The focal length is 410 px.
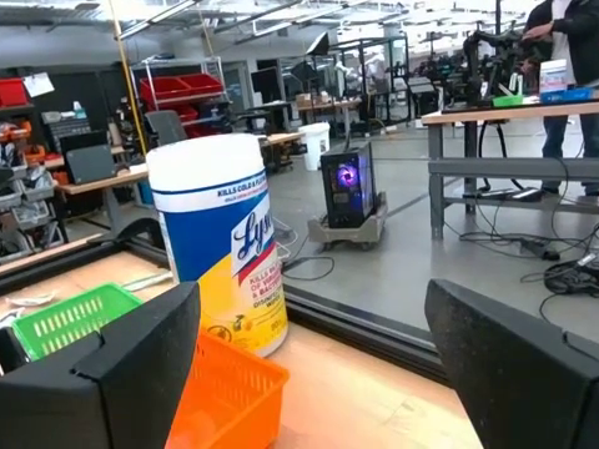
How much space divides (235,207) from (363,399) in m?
0.19

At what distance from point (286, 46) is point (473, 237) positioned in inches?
138.04

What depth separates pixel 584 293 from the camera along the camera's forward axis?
5.658 ft

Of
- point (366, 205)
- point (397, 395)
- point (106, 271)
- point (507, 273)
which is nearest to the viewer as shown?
point (397, 395)

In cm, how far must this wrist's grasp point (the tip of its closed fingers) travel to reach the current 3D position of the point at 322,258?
219.0

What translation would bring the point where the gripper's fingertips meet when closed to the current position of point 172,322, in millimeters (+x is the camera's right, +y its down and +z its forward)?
(-30, 1, -26)

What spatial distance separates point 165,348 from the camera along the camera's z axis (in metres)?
0.08

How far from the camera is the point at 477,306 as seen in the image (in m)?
0.09

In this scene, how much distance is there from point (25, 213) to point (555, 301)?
2875 millimetres

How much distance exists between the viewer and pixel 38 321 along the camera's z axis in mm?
431

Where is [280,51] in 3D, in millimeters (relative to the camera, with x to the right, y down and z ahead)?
(-240, -2068, 4835)

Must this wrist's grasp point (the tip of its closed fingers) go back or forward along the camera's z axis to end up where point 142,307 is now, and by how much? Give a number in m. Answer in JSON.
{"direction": "back", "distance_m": 0.026}

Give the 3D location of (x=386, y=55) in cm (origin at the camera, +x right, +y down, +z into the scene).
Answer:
(97.9, -192.8, 468.1)

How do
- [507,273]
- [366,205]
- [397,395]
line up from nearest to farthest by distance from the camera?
[397,395] < [507,273] < [366,205]

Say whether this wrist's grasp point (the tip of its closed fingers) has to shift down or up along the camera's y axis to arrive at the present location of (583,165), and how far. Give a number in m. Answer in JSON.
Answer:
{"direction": "up", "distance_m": 0.254}

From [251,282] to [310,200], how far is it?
117.66 inches

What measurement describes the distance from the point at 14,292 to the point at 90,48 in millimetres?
4817

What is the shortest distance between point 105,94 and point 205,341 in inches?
162.80

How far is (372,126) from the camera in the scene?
475.1 centimetres

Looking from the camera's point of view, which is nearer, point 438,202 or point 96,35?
point 438,202

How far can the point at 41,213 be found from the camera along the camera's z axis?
245.9cm

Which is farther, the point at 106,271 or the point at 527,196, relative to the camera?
the point at 527,196

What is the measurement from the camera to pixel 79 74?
3.67 meters

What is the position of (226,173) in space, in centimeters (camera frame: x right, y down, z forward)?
(-6.3, -4.3, 34.4)

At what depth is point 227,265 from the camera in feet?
1.20

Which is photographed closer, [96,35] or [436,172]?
[436,172]

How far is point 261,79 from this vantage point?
14.777 feet
